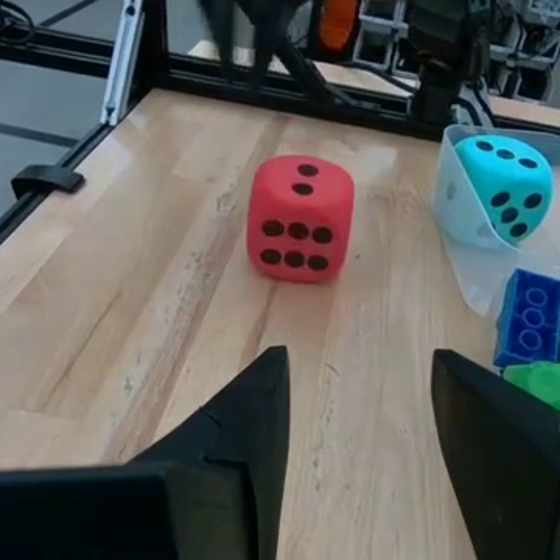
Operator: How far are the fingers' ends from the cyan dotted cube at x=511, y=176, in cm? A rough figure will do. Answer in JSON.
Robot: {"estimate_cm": 38}
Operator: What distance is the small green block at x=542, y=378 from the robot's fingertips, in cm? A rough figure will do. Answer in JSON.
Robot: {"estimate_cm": 19}
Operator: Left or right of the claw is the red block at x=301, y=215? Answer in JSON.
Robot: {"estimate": "left"}
